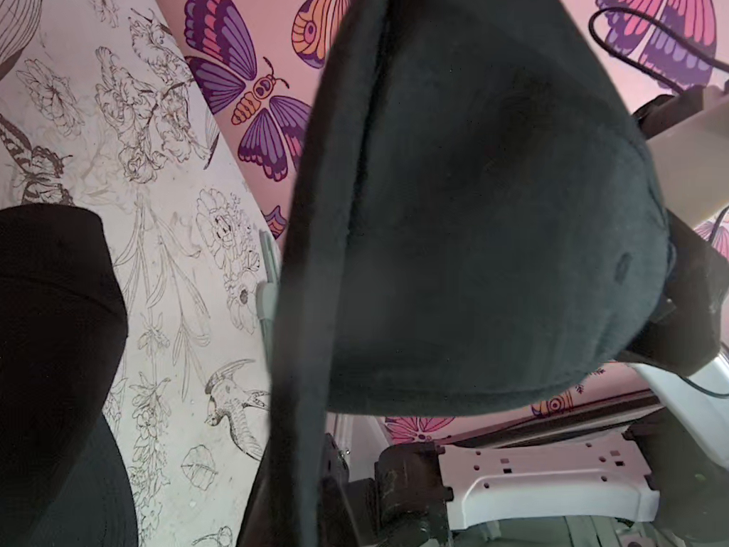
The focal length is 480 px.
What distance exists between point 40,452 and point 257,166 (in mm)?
607

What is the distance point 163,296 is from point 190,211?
0.12m

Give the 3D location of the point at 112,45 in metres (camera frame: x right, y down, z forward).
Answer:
(-0.267, -0.225, 0.459)

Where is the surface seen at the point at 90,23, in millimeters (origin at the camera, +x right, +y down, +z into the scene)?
(-277, -236, 436)

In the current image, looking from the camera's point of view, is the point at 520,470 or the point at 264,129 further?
the point at 264,129

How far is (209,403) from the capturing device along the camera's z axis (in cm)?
44.3

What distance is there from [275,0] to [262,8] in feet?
0.07

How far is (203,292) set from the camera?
0.49 metres

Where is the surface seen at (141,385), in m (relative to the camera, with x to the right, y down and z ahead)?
(-0.177, 0.083, 0.366)

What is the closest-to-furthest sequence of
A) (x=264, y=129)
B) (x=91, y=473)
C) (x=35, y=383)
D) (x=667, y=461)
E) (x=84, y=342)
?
(x=35, y=383), (x=84, y=342), (x=91, y=473), (x=667, y=461), (x=264, y=129)

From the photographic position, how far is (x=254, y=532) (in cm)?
7.4

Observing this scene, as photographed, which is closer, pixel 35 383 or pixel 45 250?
pixel 35 383

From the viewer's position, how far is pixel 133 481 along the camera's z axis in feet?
1.09

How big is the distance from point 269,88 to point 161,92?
18.9 centimetres

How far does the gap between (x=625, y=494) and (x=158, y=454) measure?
1.408 feet

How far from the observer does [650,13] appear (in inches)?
24.50

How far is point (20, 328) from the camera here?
6.56 inches

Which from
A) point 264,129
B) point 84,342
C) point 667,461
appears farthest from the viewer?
point 264,129

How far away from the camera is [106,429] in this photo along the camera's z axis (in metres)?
0.28

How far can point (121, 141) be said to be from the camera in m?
0.43

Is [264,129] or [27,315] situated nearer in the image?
[27,315]

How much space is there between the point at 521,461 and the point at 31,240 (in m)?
0.50

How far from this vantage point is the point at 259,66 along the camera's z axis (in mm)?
665
